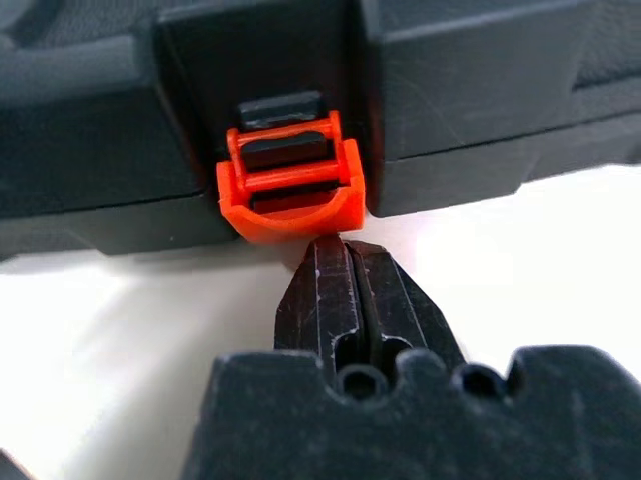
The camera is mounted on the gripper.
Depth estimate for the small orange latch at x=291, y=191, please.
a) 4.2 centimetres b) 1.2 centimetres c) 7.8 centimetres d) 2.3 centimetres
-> c
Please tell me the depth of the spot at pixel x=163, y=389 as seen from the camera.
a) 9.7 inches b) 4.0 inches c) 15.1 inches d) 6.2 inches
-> b
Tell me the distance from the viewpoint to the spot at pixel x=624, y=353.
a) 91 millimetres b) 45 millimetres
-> a
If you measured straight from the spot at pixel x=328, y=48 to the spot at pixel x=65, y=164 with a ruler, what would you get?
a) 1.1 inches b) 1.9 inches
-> b
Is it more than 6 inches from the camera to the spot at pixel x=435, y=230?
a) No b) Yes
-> a
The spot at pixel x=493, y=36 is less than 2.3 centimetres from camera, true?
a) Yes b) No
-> b
